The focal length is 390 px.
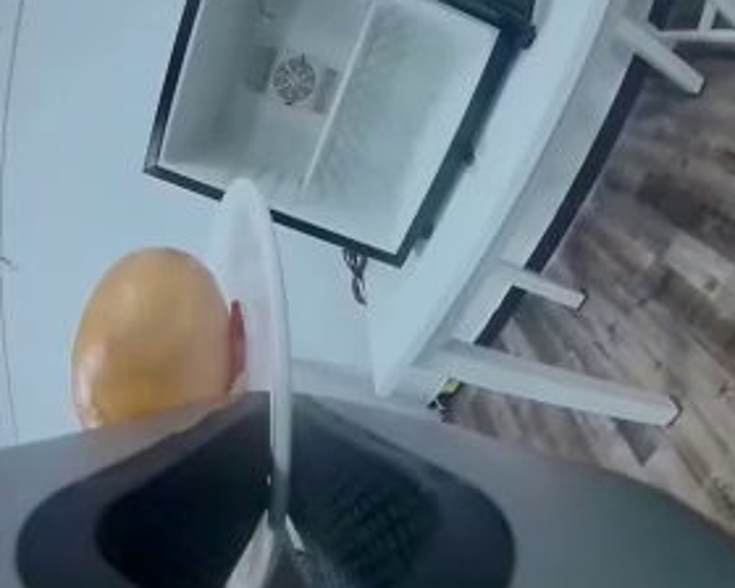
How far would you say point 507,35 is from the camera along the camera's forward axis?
0.478 m

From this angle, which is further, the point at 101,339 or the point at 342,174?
the point at 342,174

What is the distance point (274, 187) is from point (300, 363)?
3.566 ft

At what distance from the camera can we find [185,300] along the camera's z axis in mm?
135

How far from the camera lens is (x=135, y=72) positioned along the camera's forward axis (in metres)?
1.002

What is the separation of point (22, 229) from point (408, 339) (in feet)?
5.407

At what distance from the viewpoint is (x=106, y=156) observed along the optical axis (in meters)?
1.145

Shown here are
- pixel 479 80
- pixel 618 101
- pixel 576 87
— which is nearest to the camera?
pixel 576 87

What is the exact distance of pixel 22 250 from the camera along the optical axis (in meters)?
1.318

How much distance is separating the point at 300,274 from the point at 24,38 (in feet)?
4.419

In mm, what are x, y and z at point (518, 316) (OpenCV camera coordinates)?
(564, 94, 1517)

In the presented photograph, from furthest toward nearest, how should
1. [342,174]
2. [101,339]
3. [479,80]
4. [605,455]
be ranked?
1. [605,455]
2. [342,174]
3. [479,80]
4. [101,339]

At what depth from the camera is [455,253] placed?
1.855 ft

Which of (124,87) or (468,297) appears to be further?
(124,87)

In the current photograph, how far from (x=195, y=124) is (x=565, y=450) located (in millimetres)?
1264

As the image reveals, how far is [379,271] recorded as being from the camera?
849 mm

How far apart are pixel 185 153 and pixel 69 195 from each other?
102.3 centimetres

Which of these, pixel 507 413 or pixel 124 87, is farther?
pixel 507 413

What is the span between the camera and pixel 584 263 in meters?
1.279

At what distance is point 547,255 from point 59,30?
1.909 meters

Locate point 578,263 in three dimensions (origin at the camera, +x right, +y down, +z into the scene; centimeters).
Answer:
(70.5, -7.7, 130.4)

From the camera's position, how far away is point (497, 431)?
142.5cm

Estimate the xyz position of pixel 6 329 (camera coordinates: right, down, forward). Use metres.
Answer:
(-1.790, 0.284, 1.545)
